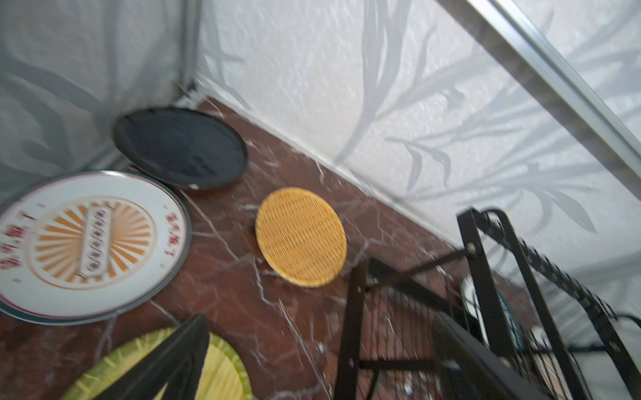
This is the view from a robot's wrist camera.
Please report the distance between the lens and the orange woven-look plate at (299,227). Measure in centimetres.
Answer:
42.7 centimetres
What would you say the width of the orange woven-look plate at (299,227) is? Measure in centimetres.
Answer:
17.8 centimetres
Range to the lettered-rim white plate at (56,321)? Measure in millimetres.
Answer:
221 millimetres
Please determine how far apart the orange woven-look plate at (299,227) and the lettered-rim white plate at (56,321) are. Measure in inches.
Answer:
12.2 inches
